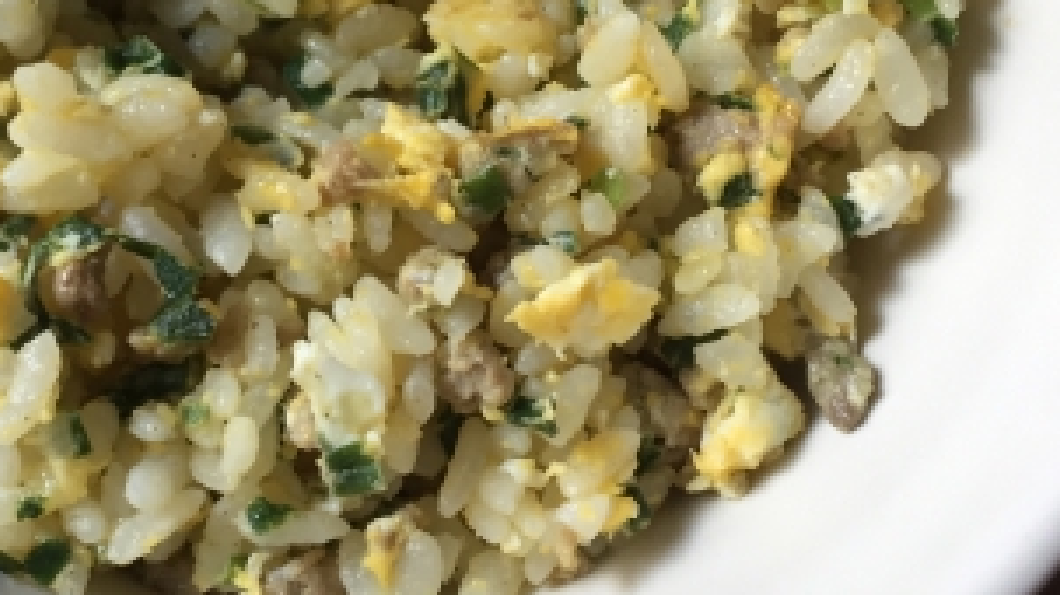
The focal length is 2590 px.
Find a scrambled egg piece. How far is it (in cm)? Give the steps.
Position in the image: (589, 309)
Endpoints: (509, 320), (659, 299)
Size in the image = sqrt((659 - 509)**2 + (320 - 299)**2) = 151 px
Real size ~ 1.5 cm
Distance = focal length * real size / size in the image = 2590 * 1.5 / 151 = 25.7 cm
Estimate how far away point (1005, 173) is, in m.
0.258
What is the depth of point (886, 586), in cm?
23.7
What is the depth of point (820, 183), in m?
0.268
